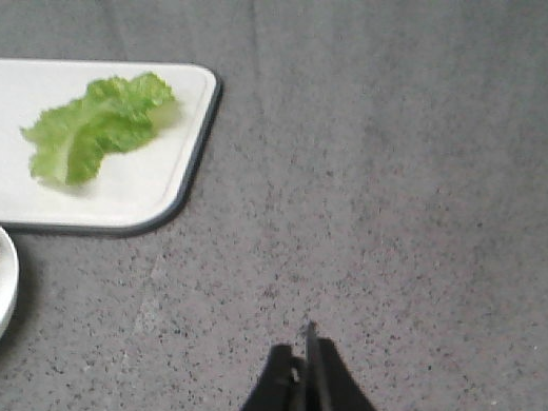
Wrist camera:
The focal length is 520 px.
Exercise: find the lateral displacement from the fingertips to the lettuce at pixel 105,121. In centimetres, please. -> left: 16.7 centimetres
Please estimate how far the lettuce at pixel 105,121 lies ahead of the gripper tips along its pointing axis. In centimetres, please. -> approx. 35.7 centimetres
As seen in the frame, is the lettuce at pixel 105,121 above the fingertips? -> yes
